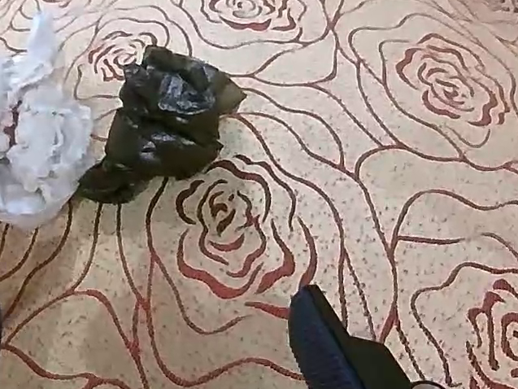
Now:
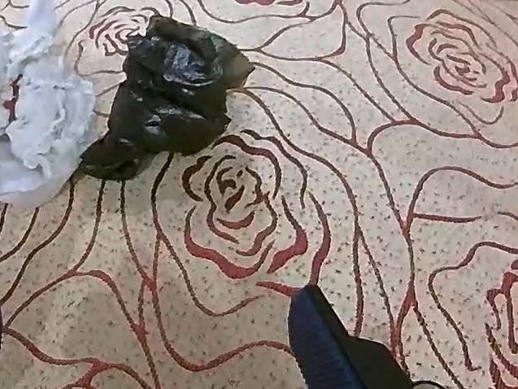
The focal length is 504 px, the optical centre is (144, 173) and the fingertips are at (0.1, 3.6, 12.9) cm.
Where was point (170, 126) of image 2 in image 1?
[164, 153]
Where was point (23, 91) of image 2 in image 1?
[22, 117]
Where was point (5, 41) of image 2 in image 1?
[5, 68]
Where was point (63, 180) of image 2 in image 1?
[61, 203]
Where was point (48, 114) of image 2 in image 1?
[47, 139]
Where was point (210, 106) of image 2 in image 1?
[202, 133]
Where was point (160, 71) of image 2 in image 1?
[154, 99]
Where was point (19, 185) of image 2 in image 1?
[20, 207]
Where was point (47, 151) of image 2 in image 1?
[46, 175]
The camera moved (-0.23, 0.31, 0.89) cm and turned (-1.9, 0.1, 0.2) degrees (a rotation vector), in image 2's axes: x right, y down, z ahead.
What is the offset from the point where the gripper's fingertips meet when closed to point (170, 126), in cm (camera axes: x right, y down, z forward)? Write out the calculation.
In image 1: (164, 153)
Lens distortion: small
With the camera's turn undone = (164, 153) rotated by (1.9, -0.1, -0.2) degrees = (163, 136)
Disparity in y = 136 - 126 = 10 px
Pixels from centre = 136 - 173 = -37 px
Depth = (focal length * move down - pixels from centre * move ahead) / disparity = (504 * 0.31 - (-37) * 0.89) / 10 = (156.24 - (-32.93)) / 10 = 189.17 / 10 = 18.9 cm
Right of the camera = (x - centre x) * depth / focal length = (170 - 144) * 18.9 / 504 = 1.0 cm
Down from the camera = (y - centre y) * depth / focal length = (126 - 173) * 18.9 / 504 = -1.8 cm
Offset = (right, down, depth) - fingertips = (1.0, -1.8, 18.9) - (0.1, 3.6, 12.9) = (0.9, -5.4, 6.0) cm
Between the fingers? no
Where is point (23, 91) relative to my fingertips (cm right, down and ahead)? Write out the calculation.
In image 1: (22, 117)
Lens distortion: small
With the camera's turn undone = (22, 117) rotated by (1.9, -0.1, -0.2) degrees = (20, 100)
Disparity in y = 100 - 91 = 9 px, too small to triangulate
Depth by eye: about 20.9 cm
Right of the camera: about -5.2 cm
Down from the camera: about -3.5 cm
Offset = (right, down, depth) - fingertips = (-5.2, -3.5, 20.9) - (0.1, 3.6, 12.9) = (-5.3, -7.1, 8.0) cm
Between the fingers? no
